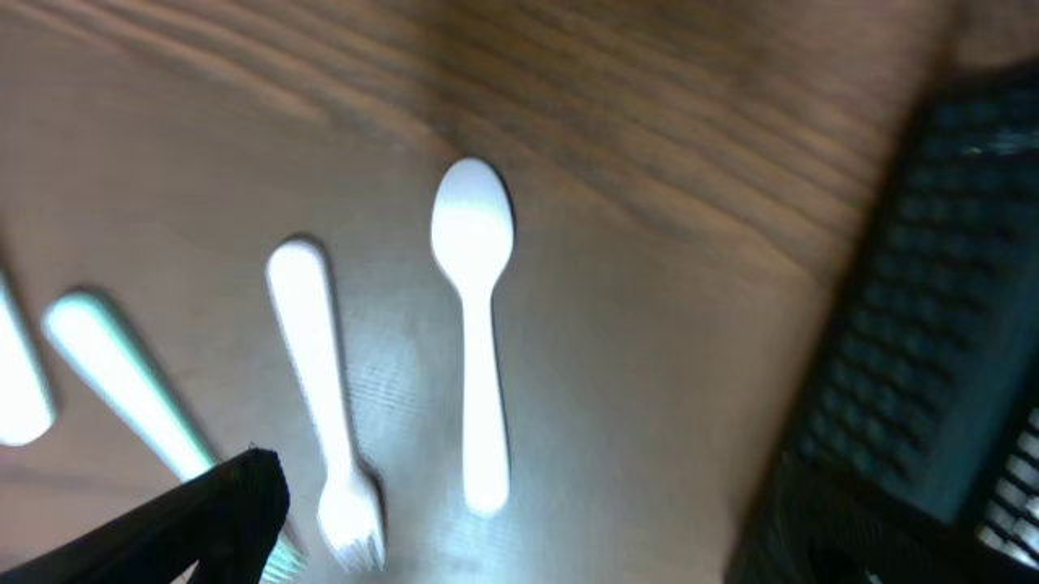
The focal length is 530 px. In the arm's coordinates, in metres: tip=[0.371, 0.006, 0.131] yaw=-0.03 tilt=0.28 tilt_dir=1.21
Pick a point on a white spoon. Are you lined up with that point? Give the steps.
White spoon: at (471, 229)
Spot straight below the gripper: (492, 309)
Gap right in the image ≈ -0.009 m
Gap up in the image ≈ 0.035 m
Image right, in the arm's axes = (cos(yaw), sin(yaw)) = (cos(-0.03), sin(-0.03)) = (1.000, -0.030)
Image up, in the arm's axes = (-sin(yaw), cos(yaw)) = (0.030, 1.000)
Move = gap right * image right + gap up * image up = -0.009 * (1.000, -0.030) + 0.035 * (0.030, 1.000) = (-0.008, 0.035) m
Target = tip + move = (0.371, 0.006) + (-0.008, 0.035) = (0.363, 0.041) m
Length of the move = sqrt((-0.008)^2 + 0.035^2) = 0.036 m
Lined up (within 0.02 m)? 0.036 >= 0.02, so no
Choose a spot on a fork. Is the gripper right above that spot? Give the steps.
Fork: at (297, 265)
Spot straight below the gripper: (492, 309)
Gap right in the image ≈ -0.082 m
Gap up in the image ≈ 0.020 m
Image right, in the arm's axes = (cos(yaw), sin(yaw)) = (cos(-0.03), sin(-0.03)) = (1.000, -0.030)
Image up, in the arm's axes = (-sin(yaw), cos(yaw)) = (0.030, 1.000)
Move = gap right * image right + gap up * image up = -0.082 * (1.000, -0.030) + 0.020 * (0.030, 1.000) = (-0.081, 0.022) m
Target = tip + move = (0.371, 0.006) + (-0.081, 0.022) = (0.290, 0.028) m
Length of the move = sqrt((-0.081)^2 + 0.022^2) = 0.084 m
Lined up (within 0.02 m)? 0.084 >= 0.02, so no
